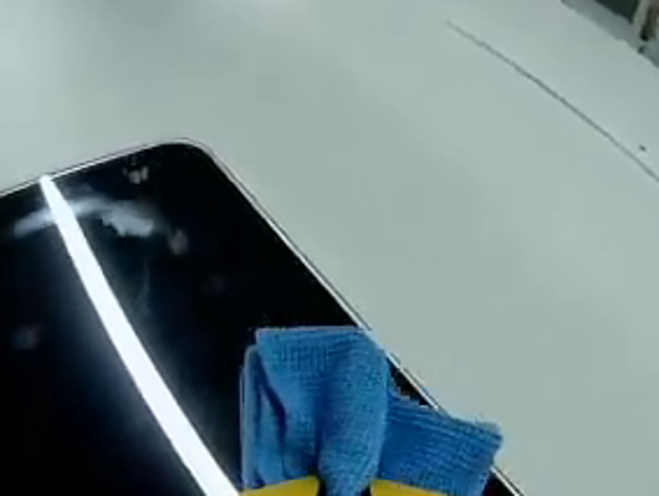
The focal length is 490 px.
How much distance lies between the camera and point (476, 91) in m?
0.354

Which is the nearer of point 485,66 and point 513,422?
point 513,422

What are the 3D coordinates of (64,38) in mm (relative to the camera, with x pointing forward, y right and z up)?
(276, -179, 144)

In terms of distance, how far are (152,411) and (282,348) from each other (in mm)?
42

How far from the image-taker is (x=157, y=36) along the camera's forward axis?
298 millimetres

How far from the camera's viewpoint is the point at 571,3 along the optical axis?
1.766m

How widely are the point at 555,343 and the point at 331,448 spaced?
12.7 centimetres

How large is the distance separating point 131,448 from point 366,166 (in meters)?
0.173

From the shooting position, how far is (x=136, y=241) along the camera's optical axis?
17.0 cm

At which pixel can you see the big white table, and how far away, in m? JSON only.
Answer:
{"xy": [548, 234], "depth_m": 0.245}

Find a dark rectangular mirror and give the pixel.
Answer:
(80, 376)

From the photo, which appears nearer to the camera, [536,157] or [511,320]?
[511,320]

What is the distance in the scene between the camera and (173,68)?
27.1 cm

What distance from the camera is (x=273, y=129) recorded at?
9.74 inches

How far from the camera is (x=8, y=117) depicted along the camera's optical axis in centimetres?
20.8

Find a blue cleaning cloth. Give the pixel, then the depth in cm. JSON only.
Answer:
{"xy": [336, 427], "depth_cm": 11.4}

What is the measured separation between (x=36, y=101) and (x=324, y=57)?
0.194 m

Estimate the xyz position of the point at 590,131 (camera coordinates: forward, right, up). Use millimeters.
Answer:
(375, 226, 102)

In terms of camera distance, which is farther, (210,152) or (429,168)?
(429,168)

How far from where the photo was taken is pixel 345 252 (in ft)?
0.649
